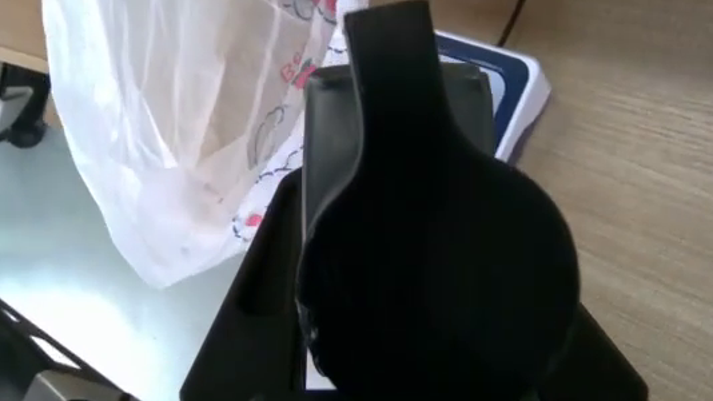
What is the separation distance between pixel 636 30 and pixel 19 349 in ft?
1.963

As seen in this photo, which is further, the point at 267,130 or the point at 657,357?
the point at 267,130

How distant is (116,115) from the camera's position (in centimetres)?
31.4

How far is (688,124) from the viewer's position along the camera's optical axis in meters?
0.287

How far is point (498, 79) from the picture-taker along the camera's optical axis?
0.276 m

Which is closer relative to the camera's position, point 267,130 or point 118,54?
point 118,54

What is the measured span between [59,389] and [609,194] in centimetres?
47.6

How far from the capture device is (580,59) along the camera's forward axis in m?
0.318

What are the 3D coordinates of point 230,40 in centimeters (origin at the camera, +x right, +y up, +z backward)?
(-13.2, 16.7, -44.9)

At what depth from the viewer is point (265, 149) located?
44.0 centimetres

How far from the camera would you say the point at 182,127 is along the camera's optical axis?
0.434 m

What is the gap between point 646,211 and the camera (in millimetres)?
294

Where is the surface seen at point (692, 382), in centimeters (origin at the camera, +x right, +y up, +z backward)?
(21.1, -11.5, -27.8)

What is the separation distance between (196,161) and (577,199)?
343 millimetres

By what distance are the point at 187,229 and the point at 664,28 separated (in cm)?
39.0

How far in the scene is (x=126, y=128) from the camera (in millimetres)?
329

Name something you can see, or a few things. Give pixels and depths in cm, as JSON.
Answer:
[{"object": "scanner", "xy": [510, 84], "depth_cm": 27.5}, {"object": "bag", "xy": [182, 124], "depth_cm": 43.5}]
